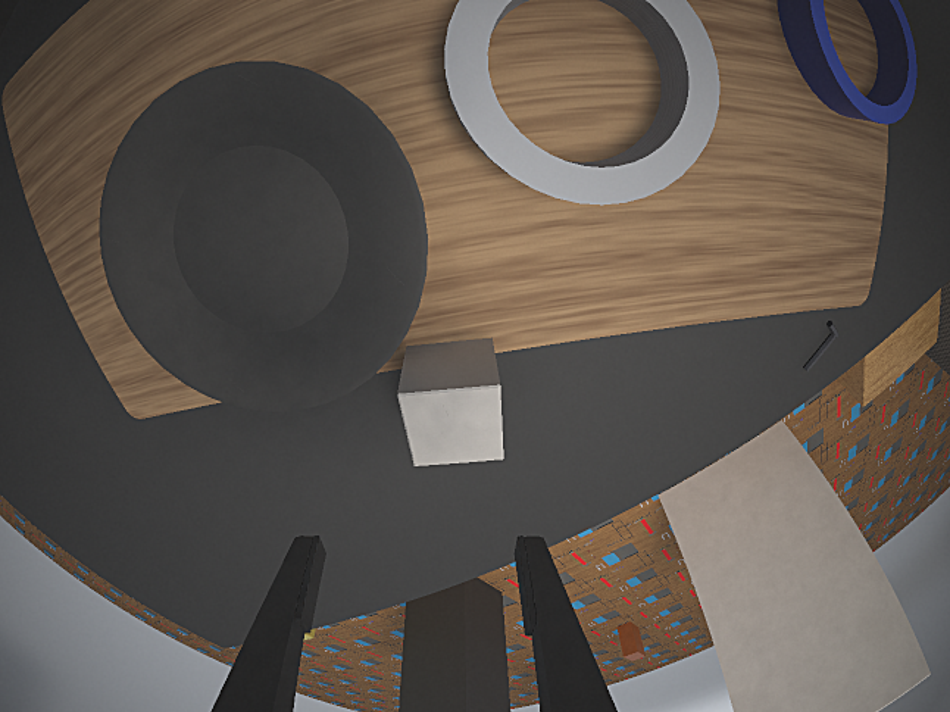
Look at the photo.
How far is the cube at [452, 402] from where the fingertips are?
65 millimetres.
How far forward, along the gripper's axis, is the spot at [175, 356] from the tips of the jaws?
89 millimetres.
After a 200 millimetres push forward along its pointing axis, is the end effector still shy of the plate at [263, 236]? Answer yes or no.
No.
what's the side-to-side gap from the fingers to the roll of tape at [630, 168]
78 millimetres to the right.
